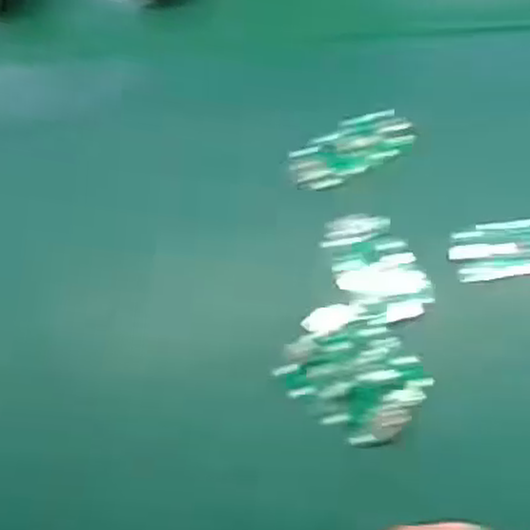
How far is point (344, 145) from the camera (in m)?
0.416
